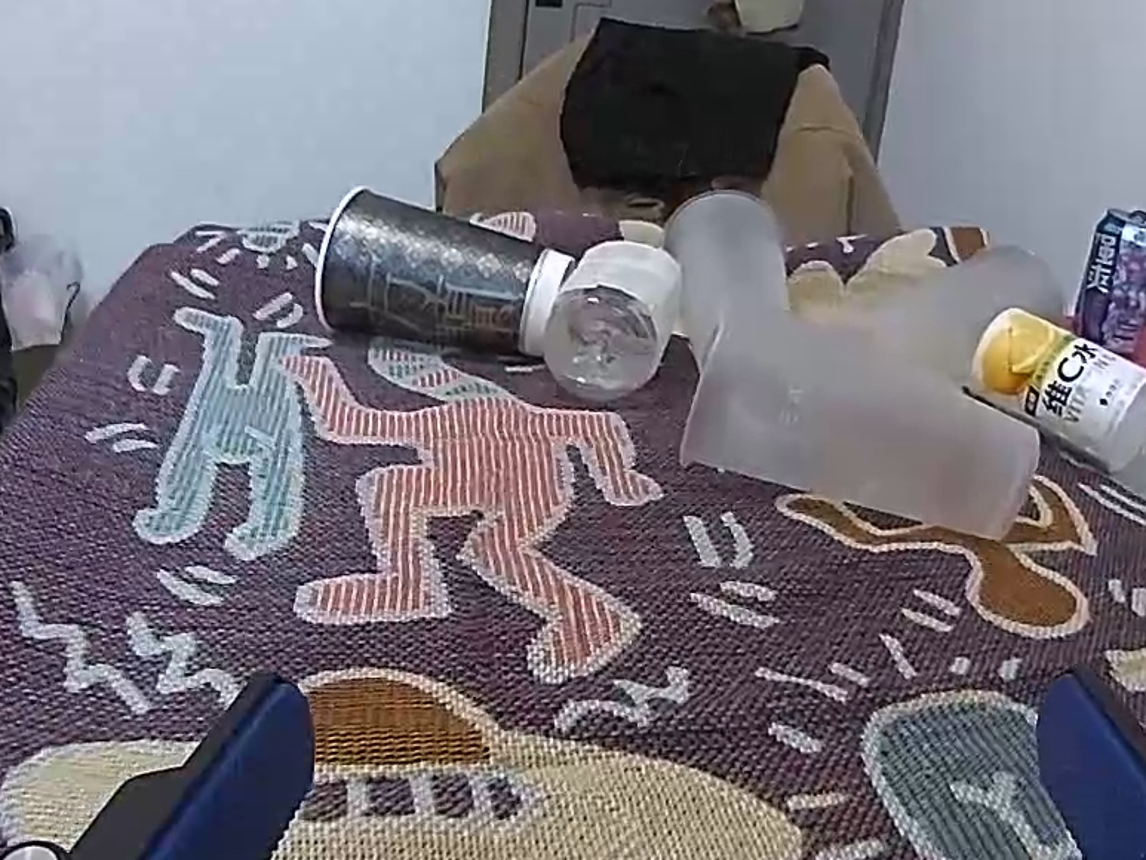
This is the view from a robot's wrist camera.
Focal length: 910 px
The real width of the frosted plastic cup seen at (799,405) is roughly 7.0 centimetres.
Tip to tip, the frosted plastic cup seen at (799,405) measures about 15.5 centimetres.
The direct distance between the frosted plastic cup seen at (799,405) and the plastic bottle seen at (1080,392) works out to 19.3 centimetres.
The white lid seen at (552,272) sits 49.6 centimetres from the camera.
